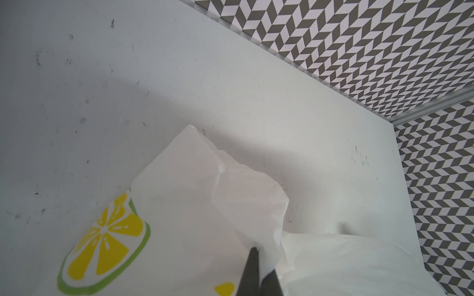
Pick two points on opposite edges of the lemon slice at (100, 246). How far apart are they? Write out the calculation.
True span: about 5.2 cm
Edge pixels: (85, 233), (126, 267)
Span in the image = sqrt((126 - 85)^2 + (267 - 233)^2) = 53 px
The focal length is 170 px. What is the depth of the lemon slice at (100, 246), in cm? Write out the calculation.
Depth = focal length * true span / span in the image = 170 * 5.2 / 53 = 16.7 cm
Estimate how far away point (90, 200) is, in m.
0.17
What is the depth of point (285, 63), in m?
0.41
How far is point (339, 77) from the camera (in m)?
0.50
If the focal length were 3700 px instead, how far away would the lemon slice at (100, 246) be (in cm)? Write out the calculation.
Depth = focal length * true span / span in the image = 3700 * 5.2 / 53 = 363.0 cm
